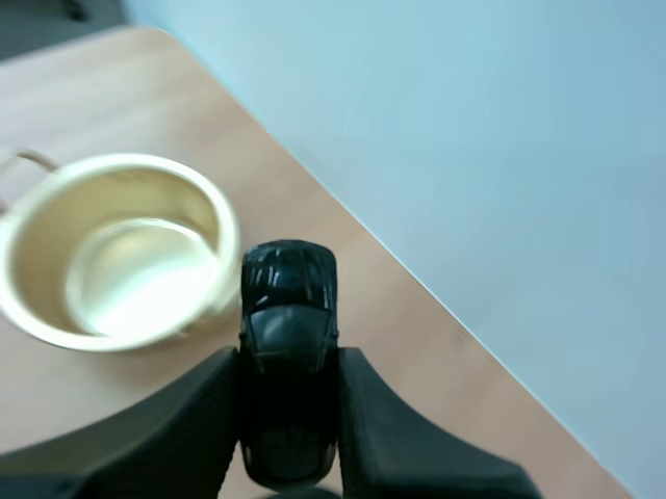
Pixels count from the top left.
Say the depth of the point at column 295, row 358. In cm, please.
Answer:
In this image, the depth of the point at column 295, row 358 is roughly 10.3 centimeters.
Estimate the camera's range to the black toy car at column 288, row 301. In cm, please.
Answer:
In camera coordinates, the black toy car at column 288, row 301 has a depth of 10.9 centimeters.
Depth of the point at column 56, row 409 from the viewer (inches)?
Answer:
Along the camera's viewing axis, the point at column 56, row 409 is 11.9 inches out.
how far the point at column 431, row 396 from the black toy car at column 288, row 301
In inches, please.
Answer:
As the crow flies, the point at column 431, row 396 to the black toy car at column 288, row 301 is 10.9 inches.
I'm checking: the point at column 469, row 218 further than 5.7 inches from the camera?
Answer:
Yes
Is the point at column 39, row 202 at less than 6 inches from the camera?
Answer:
No
